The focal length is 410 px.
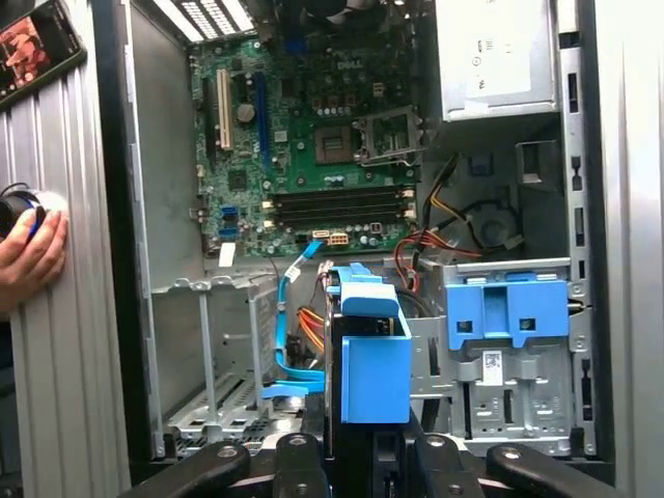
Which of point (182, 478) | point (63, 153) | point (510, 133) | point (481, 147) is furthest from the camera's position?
point (63, 153)

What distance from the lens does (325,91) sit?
0.44 metres

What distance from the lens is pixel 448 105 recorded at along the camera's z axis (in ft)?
0.97

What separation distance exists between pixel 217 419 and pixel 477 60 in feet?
1.11

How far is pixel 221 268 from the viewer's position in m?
0.47

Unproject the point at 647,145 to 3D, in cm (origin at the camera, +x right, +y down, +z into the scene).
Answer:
(33.3, -11.5, 42.7)

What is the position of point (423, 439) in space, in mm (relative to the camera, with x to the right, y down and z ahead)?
(26, 52, 114)

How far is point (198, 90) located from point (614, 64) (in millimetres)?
450

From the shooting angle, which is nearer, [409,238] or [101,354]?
[409,238]

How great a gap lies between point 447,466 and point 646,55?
51.5 cm

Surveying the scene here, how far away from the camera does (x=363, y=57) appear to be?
1.425ft

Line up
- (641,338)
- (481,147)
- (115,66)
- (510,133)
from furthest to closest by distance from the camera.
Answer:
(641,338), (481,147), (510,133), (115,66)

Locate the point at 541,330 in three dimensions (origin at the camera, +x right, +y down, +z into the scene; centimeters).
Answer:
(14.4, 5.2, 28.1)

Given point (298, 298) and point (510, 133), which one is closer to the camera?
point (510, 133)

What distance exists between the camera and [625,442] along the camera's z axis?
0.44m

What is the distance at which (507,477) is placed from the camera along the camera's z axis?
3.89 inches

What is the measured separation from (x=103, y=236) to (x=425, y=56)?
1.380ft

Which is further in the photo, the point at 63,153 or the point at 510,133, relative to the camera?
the point at 63,153

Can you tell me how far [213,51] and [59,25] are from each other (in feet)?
0.66

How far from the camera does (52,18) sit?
1.600 ft

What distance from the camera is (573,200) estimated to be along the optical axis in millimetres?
279

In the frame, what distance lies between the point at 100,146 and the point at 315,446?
0.51 meters

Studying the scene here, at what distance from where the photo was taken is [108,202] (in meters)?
0.31
